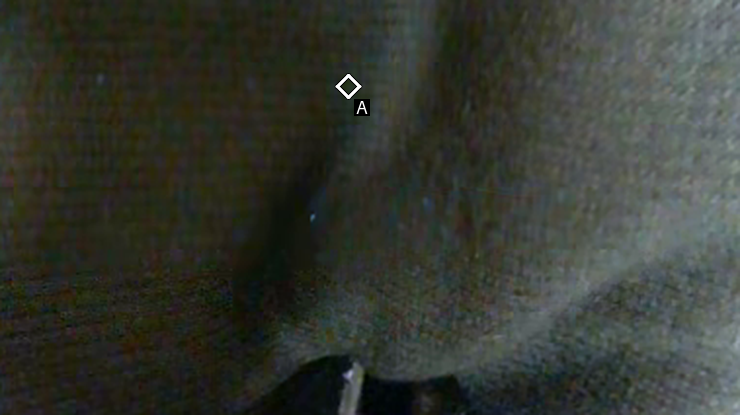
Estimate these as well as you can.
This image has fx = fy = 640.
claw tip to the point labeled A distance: 46mm
